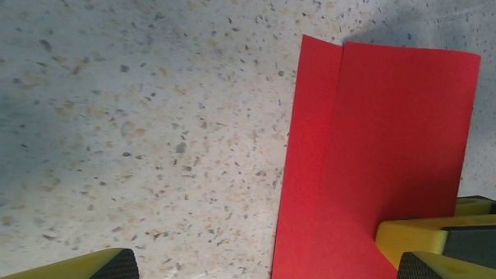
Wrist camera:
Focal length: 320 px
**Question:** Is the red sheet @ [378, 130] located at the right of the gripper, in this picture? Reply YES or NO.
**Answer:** YES.

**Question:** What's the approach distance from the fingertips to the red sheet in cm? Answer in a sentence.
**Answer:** In the pointing direction, the distance still to close between the jaws and the red sheet is 9.9 centimeters.

